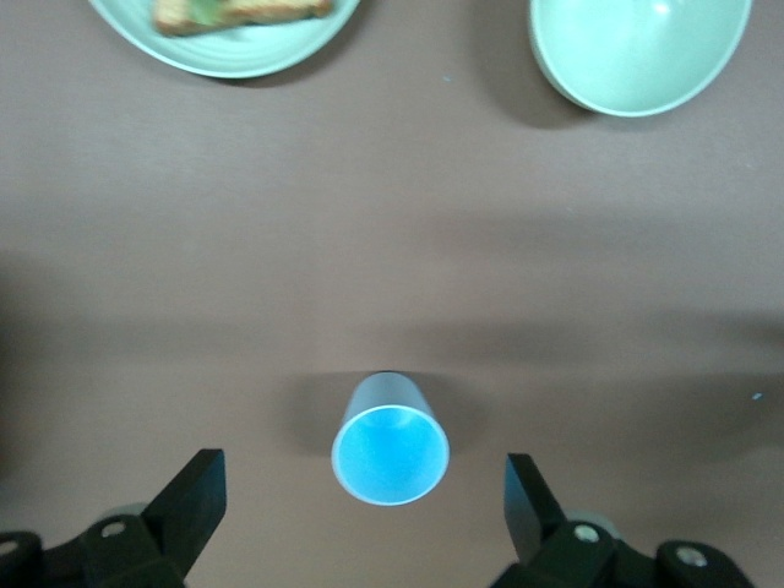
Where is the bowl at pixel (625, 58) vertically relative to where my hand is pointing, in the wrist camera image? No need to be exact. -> up by 22 centimeters
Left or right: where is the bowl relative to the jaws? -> right
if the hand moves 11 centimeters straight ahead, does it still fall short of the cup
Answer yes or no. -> yes
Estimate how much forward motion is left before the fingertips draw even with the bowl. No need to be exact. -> 19 centimeters
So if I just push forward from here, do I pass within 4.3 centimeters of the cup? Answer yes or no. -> no
